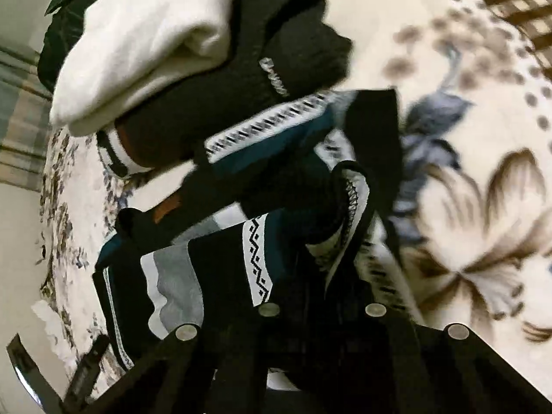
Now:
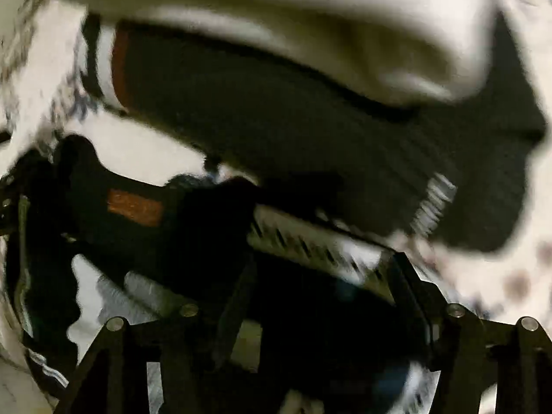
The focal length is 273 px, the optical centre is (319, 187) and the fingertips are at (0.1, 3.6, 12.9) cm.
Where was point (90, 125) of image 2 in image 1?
[133, 203]
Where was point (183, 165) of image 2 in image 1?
[184, 171]
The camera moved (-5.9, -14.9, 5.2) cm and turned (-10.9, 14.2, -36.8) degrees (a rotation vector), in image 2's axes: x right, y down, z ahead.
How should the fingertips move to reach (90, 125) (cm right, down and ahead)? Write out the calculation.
Match in image 1: (133, 203)
Lens distortion: too large to triangulate
Depth by eye ≈ 17.0 cm
Right of the camera ≈ -20.2 cm
Down from the camera ≈ -5.4 cm
Offset = (right, down, depth) - fingertips = (-20.2, -5.4, 17.0) - (0.1, 3.6, 12.9) = (-20.3, -9.0, 4.1) cm
Between the fingers? no
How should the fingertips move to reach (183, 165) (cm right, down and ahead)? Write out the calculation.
Match in image 1: (184, 171)
Lens distortion: too large to triangulate
Depth by eye ≈ 15.6 cm
Right of the camera ≈ -8.6 cm
Down from the camera ≈ -1.4 cm
Offset = (right, down, depth) - fingertips = (-8.6, -1.4, 15.6) - (0.1, 3.6, 12.9) = (-8.7, -5.0, 2.7) cm
Between the fingers? no
